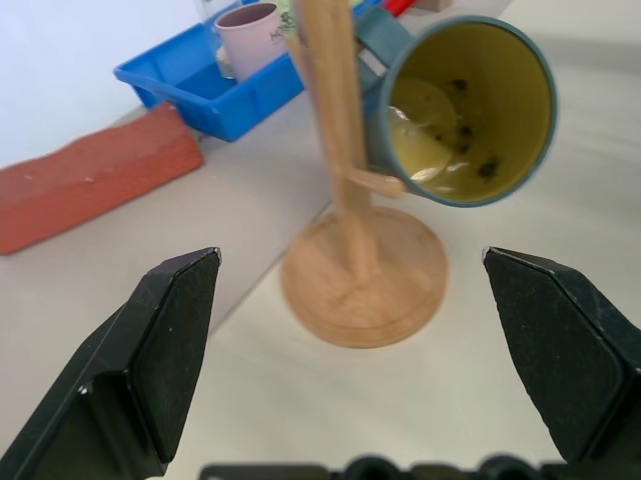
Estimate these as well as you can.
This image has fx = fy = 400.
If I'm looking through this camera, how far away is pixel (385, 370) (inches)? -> Roughly 10.3 inches from the viewpoint.
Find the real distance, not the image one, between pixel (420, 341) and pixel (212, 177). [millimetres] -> About 294 millimetres.
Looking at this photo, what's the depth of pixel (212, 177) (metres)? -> Close to 0.446 metres.
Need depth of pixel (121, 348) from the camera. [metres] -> Looks like 0.061 metres.
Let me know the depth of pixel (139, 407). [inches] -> 2.4 inches, roughly.
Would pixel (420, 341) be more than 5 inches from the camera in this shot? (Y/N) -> Y.
